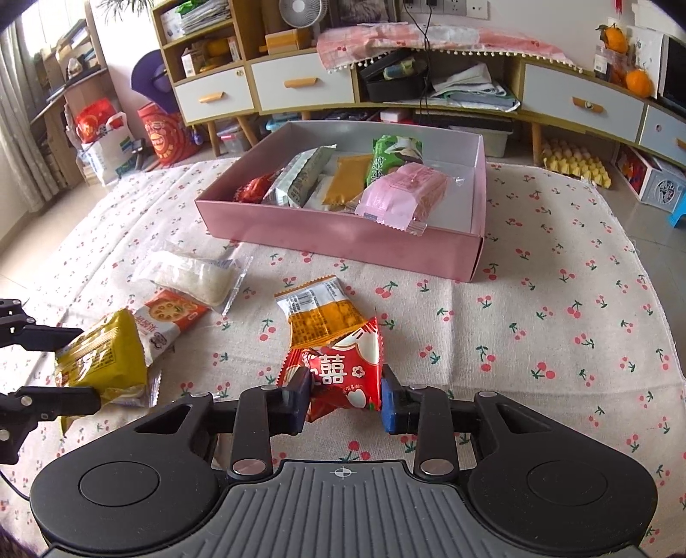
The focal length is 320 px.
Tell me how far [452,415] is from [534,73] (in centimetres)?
106.3

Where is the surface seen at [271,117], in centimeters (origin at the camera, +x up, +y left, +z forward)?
(72.4, 29.7, 113.4)

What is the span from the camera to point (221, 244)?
11.54 inches

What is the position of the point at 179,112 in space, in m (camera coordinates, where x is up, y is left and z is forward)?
(0.851, 0.768, 1.167)

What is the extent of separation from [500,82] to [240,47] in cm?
91.2

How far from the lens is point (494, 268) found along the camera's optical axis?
0.772ft

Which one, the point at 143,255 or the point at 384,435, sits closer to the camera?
the point at 384,435

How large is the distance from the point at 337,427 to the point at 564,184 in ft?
1.17

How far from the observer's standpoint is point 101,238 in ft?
1.17

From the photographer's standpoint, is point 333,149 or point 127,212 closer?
point 333,149

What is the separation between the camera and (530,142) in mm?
972

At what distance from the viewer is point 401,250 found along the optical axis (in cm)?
23.1

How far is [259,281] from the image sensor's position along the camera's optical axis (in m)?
0.26

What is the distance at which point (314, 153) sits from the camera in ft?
1.07

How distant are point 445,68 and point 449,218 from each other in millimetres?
941

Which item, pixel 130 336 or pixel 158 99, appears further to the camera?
pixel 158 99

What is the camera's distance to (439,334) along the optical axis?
0.673ft
